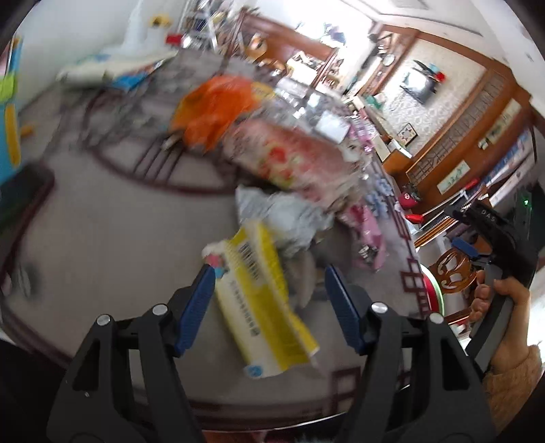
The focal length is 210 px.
the wall television at pixel (421,83) distance from lens (cm)	209.6
viewer distance to the spot at (145,230) (cm)	18.4
range to the spot at (297,170) (cm)	20.4
farther item, the spot at (432,157) vs the spot at (207,360)	spot at (432,157)
